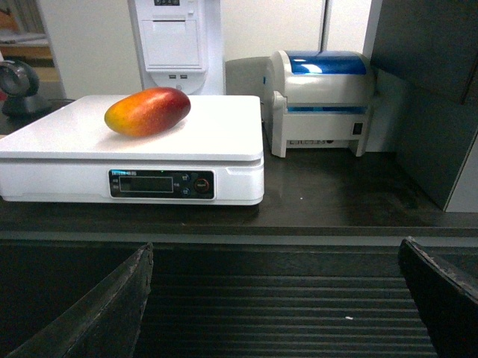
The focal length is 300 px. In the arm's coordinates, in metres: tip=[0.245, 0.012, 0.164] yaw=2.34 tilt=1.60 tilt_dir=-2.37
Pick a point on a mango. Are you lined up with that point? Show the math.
Mango: pixel (146, 111)
Spot straight below the gripper: below the picture
Offset right in the picture ≈ -0.136 m
Offset up in the picture ≈ 0.295 m
Picture right, in the arm's axes = (cos(yaw), sin(yaw)) = (cos(2.34), sin(2.34)) = (-0.696, 0.718)
Picture up, in the arm's axes = (-sin(yaw), cos(yaw)) = (-0.718, -0.696)
Move = offset right · picture right + offset up · picture up = -0.136 · (-0.696, 0.718) + 0.295 · (-0.718, -0.696) = (-0.117, -0.303) m
Goal = tip + move = (0.245, 0.012) + (-0.117, -0.303) = (0.128, -0.291) m
Distance to move = √((-0.117)² + (-0.303)²) = 0.325 m
Lined up (within 0.02 m)? 0.325 ≥ 0.02, so no
